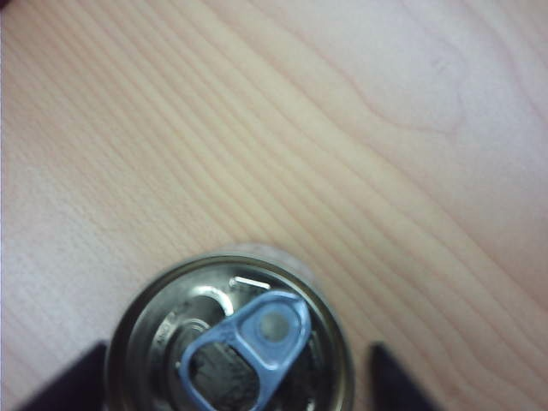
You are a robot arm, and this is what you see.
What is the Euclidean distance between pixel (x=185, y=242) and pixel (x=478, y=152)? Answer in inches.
approximately 3.9in
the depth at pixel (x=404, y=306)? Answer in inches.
approximately 4.9in
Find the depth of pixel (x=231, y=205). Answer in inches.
approximately 5.1in
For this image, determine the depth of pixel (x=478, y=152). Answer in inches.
approximately 4.9in
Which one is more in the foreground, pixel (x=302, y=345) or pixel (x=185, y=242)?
pixel (x=302, y=345)
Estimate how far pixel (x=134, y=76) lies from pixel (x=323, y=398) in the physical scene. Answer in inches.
approximately 4.5in
